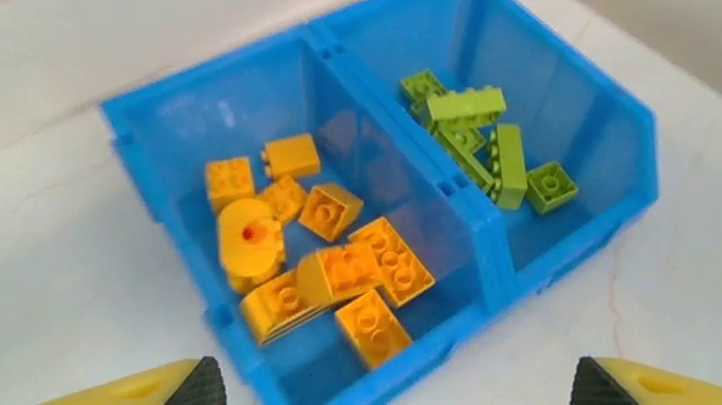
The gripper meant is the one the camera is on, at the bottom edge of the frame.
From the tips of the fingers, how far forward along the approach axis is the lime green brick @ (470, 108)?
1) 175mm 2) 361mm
2)
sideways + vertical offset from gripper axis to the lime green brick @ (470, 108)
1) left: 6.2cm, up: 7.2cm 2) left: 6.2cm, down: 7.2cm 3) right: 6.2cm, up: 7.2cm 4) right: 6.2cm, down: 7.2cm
4)
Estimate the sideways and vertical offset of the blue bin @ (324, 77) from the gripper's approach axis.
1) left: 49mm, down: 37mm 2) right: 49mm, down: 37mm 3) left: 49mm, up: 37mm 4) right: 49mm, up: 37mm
1)
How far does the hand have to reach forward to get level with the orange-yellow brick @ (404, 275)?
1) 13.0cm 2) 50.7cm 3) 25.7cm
3)
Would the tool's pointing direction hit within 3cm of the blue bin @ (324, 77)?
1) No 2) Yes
1)
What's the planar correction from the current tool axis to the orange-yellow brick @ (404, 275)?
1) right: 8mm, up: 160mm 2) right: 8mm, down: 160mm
2)
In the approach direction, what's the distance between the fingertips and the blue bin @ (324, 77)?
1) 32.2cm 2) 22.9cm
1)
